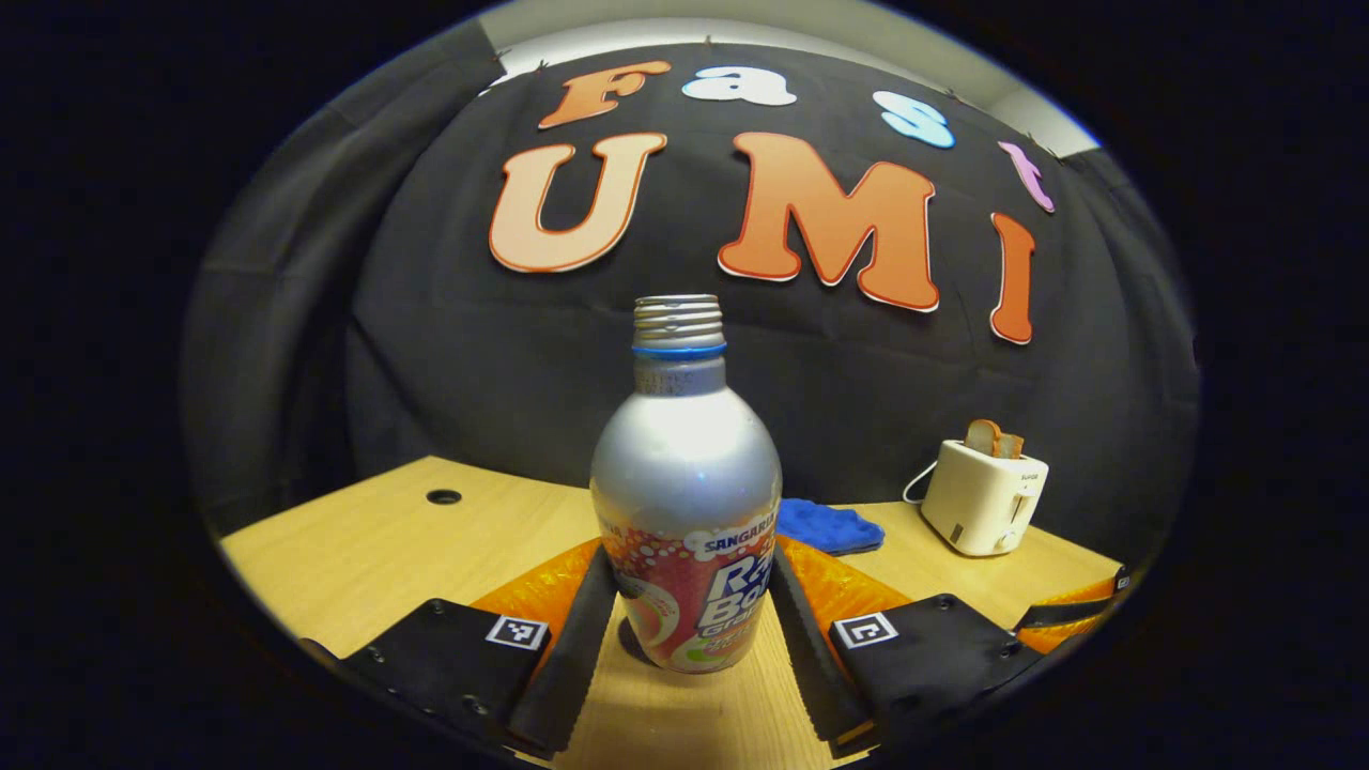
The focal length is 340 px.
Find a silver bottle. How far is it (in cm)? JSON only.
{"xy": [685, 481], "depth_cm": 8.4}
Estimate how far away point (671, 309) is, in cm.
9.0
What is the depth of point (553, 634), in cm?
6.8
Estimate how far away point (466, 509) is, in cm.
36.6
